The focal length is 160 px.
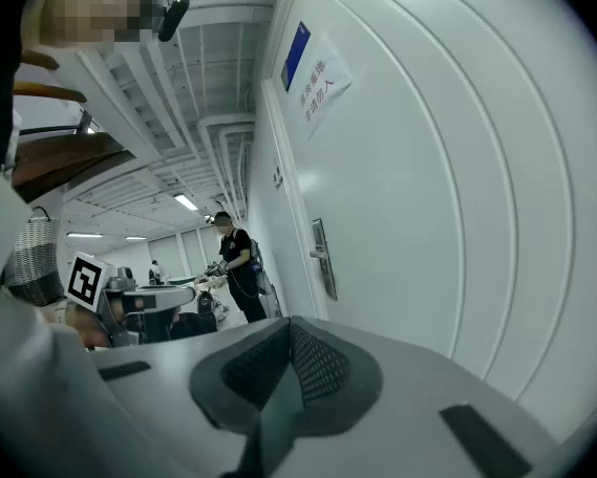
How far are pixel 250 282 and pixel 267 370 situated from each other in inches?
68.19

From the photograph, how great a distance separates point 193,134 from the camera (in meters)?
1.262

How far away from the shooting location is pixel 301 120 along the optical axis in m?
0.521

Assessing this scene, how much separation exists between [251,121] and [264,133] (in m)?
0.424

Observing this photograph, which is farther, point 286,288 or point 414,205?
point 286,288

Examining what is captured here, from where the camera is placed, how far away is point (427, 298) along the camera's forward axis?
0.797 ft

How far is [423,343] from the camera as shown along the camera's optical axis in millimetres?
251

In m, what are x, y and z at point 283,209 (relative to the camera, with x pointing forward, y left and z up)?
(1.005, 0.094, 0.193)

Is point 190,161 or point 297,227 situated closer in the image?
point 297,227

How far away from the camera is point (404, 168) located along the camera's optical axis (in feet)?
0.789

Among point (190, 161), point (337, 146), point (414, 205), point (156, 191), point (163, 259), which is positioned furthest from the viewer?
point (163, 259)

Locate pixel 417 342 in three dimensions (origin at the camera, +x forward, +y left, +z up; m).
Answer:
(0.267, -0.265, -0.227)

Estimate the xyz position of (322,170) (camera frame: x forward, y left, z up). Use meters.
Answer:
(0.494, -0.079, 0.225)

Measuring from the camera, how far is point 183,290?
198mm

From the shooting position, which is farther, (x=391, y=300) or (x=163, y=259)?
(x=163, y=259)

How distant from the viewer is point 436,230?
0.211 m

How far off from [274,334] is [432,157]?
30.4 cm

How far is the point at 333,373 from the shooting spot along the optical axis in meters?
0.061

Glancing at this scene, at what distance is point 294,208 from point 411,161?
58.0 centimetres

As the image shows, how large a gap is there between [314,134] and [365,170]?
0.262 m

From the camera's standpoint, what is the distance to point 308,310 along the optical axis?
97.0 cm

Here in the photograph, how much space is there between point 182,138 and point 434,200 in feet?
6.404

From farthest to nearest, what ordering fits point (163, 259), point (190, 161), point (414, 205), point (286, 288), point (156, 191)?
point (163, 259)
point (156, 191)
point (190, 161)
point (286, 288)
point (414, 205)
